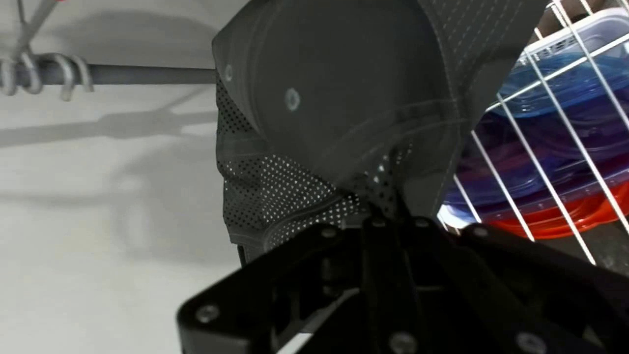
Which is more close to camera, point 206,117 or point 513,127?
Going with point 513,127.
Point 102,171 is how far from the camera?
Looks like 22.9 inches.
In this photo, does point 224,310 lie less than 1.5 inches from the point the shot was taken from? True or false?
False
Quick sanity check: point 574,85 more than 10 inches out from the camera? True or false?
True
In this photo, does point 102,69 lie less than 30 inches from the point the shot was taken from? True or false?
True
